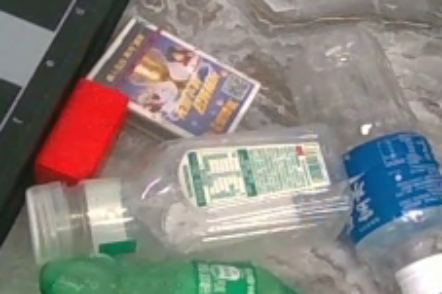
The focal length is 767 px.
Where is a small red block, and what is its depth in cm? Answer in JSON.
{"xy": [80, 129], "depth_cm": 40.7}
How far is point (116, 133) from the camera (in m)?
0.426
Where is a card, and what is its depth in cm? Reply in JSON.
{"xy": [184, 78], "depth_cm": 45.4}
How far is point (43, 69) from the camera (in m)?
0.405
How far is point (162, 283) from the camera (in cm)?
35.3
